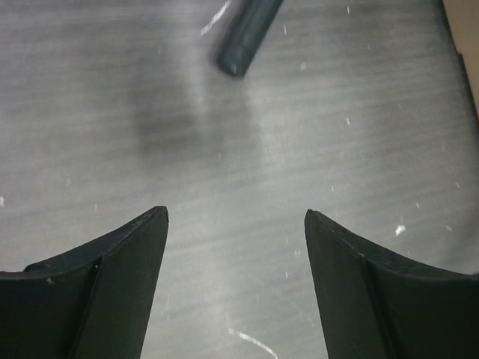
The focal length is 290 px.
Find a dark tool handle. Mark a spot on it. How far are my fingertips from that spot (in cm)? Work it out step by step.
Where the fingertips would meet: pixel (235, 214), depth ~ 14.9 cm
Dark tool handle: pixel (251, 25), depth ~ 15.5 cm
Ahead = object depth - fingertip depth = 15.5 - 14.9 = 0.6 cm
Right of the fingertips ~ 0.9 cm
Down from the fingertips ~ -9.9 cm
Distance = sqrt(ahead**2 + right**2 + down**2) = sqrt(0.6**2 + 0.9**2 + (-9.9)**2) = 10.0 cm
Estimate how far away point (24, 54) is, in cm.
14.2
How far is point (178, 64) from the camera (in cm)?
16.3
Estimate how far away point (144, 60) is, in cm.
15.8
